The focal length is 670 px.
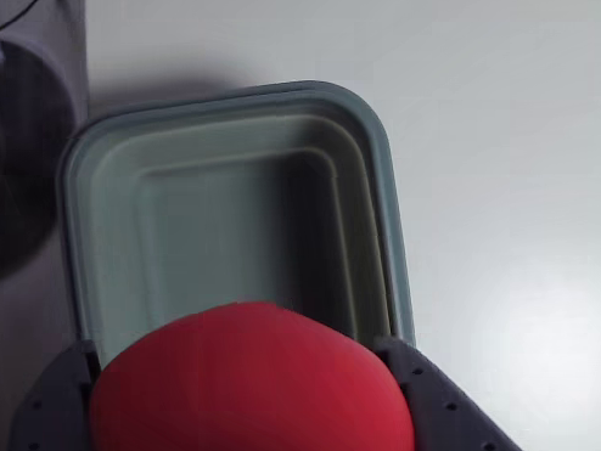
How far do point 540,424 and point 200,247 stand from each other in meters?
0.174

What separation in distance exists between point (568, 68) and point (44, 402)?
0.965 ft

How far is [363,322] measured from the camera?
26.1 cm

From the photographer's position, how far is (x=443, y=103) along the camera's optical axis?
309mm

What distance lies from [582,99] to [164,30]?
21.6cm

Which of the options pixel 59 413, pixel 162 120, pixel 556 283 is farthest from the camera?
pixel 556 283

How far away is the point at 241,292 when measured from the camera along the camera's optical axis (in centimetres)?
28.0

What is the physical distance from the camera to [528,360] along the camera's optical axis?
28.5 cm

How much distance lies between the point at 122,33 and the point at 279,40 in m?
0.084

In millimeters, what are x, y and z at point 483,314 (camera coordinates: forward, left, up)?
(290, -82, -40)

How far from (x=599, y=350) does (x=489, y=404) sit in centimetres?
6.0

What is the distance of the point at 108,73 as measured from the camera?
0.323m

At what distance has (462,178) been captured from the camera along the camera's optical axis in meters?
0.302

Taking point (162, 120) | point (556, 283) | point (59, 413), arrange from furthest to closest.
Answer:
1. point (556, 283)
2. point (162, 120)
3. point (59, 413)

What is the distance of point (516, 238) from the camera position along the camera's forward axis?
29.5 cm

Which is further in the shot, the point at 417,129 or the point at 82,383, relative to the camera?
the point at 417,129

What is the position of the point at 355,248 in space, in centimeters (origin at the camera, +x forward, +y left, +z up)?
(26.1, -2.2, -0.9)

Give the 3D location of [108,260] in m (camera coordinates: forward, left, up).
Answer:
(0.242, 0.072, -0.013)

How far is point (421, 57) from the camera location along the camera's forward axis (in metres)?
0.314

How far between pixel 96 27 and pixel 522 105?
22.4cm

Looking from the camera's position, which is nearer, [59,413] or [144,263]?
[59,413]

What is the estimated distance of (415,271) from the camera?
296 millimetres

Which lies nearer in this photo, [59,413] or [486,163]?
[59,413]
